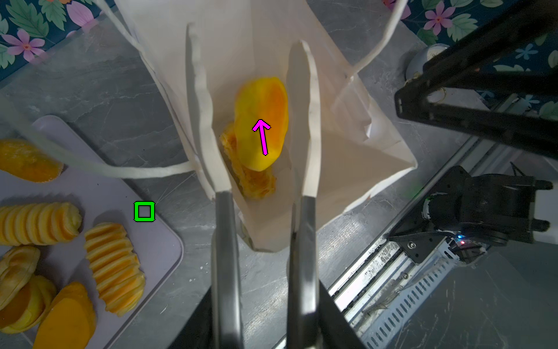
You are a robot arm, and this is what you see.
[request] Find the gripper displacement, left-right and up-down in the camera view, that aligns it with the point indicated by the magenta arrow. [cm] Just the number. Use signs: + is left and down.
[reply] (0.4, -5.5)
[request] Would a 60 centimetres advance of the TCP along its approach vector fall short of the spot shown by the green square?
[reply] No.
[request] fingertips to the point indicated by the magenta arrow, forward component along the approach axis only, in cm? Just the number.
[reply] 9.8
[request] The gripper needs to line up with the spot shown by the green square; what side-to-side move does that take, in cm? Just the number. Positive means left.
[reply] 22.6
